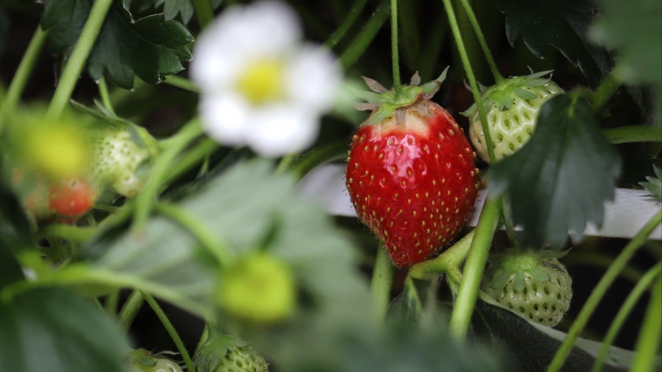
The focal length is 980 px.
Question: Given the strawberry calyx at (395, 97) and the yellow flower center at (261, 81), return the one farther from the camera.
A: the strawberry calyx
B: the yellow flower center
Answer: A

Question: How far do you reckon the white petal at (282, 130) is from the green leaf at (242, 230)? Give it in metres.
Answer: 0.019 m

Question: i need the depth for the green leaf at (242, 230)
A: 0.080 m
B: 0.163 m
C: 0.330 m
D: 0.039 m
Answer: B

Question: Out of the white petal at (282, 130) and the point at (55, 9), which one is the farther away?
A: the white petal at (282, 130)
B: the point at (55, 9)
Answer: B

Question: Is the point at (591, 143) further away from the camera than the point at (173, 257)?
A: Yes
B: No
Answer: A

Question: What's the z-distance of the point at (587, 211) from the camera?
A: 0.110 m
B: 0.716 m
C: 0.206 m
D: 0.384 m
Answer: C

